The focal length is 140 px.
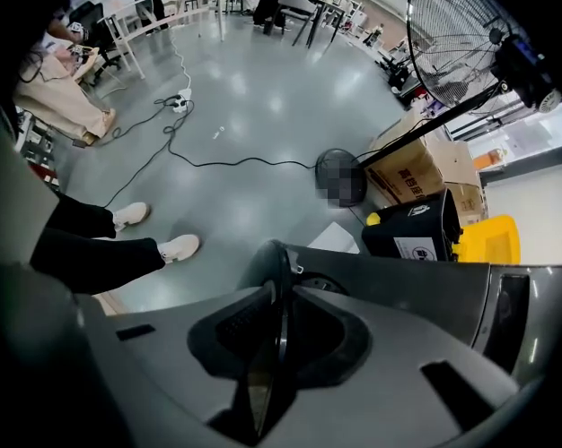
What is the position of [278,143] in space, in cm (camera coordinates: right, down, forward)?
(-1.4, -49.6, 76.4)

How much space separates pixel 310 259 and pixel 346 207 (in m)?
0.64

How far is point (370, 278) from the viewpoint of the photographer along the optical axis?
0.17 metres

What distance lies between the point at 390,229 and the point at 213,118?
4.103 ft

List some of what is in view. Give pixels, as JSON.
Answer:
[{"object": "door", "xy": [280, 272]}, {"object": "black bin", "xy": [413, 235]}]

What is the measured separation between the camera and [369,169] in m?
0.84

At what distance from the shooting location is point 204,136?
65.9cm

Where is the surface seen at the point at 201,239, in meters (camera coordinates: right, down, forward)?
(-0.402, 0.080, 0.627)

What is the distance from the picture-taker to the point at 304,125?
82.2 cm

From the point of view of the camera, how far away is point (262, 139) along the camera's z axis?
74.2 cm

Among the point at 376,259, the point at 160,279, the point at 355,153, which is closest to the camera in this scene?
the point at 376,259

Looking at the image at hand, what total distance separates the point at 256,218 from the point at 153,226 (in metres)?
0.56

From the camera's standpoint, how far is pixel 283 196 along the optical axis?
0.75 meters

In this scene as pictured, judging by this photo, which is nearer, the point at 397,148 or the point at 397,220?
the point at 397,148

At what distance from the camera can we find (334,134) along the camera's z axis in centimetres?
87.8

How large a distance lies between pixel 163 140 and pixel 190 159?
0.26 m

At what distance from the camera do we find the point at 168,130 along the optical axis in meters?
0.60

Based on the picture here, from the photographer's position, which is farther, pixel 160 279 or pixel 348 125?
pixel 348 125
